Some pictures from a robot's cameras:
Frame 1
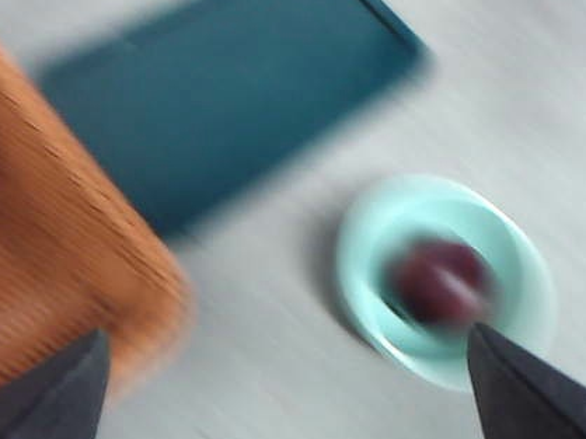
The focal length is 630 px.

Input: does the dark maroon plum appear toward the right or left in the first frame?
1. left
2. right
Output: 2
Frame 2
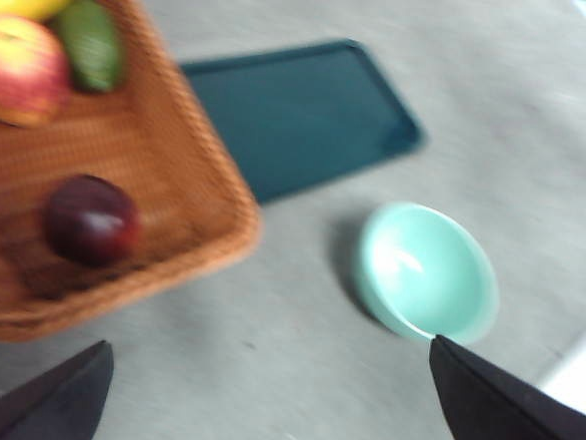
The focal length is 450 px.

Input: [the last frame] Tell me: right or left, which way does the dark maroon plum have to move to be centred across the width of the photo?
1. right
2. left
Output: 1
